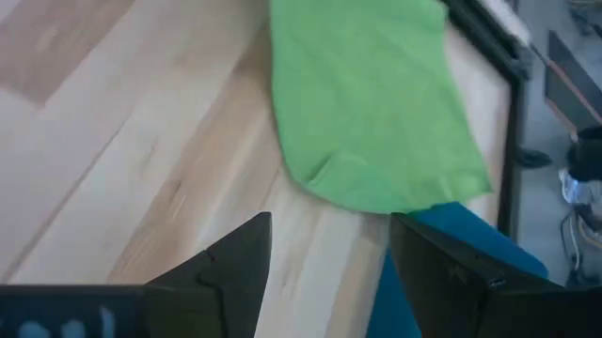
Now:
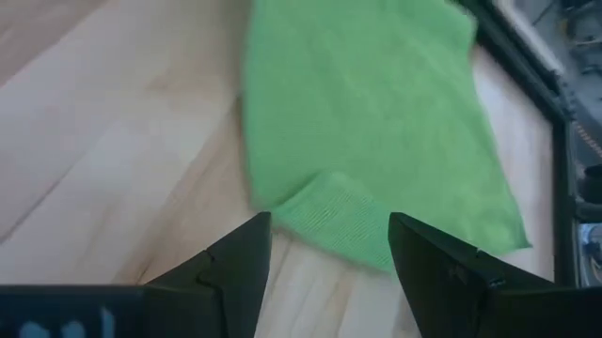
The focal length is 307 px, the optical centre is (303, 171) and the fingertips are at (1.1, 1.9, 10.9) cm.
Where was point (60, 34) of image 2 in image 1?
[102, 35]
